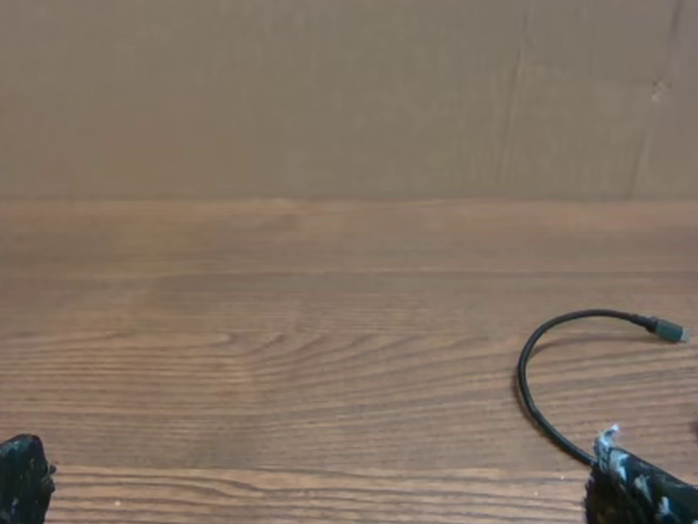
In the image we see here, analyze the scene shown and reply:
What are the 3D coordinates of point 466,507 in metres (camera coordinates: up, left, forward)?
(-0.124, -0.059, 0.277)

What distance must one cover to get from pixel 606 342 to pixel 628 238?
0.18m

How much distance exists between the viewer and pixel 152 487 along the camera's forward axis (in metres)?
0.28

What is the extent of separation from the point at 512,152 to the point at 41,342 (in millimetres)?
484

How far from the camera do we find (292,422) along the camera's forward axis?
0.33 metres

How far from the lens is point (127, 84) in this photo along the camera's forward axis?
565mm

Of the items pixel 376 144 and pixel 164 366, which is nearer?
pixel 164 366

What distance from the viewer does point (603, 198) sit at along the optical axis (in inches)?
24.45

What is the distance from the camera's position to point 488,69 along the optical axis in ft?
1.85

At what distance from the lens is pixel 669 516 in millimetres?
75

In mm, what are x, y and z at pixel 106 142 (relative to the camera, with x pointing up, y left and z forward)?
(130, 264, 593)

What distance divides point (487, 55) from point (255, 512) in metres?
0.47

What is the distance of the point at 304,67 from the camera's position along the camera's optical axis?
0.56 meters

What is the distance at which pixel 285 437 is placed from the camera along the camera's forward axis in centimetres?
31.6

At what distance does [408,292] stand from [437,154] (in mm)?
211

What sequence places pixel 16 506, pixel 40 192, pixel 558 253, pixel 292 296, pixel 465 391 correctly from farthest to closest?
pixel 40 192 > pixel 558 253 > pixel 292 296 > pixel 465 391 > pixel 16 506

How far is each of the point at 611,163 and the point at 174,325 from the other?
1.588ft

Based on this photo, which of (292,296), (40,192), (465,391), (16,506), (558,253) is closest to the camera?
(16,506)

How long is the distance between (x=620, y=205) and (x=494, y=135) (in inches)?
6.17

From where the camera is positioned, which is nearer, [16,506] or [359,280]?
[16,506]

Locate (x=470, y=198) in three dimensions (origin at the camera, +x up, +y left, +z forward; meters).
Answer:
(0.069, -0.133, 0.621)

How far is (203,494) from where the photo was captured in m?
0.28

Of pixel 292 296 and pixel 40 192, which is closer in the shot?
pixel 292 296
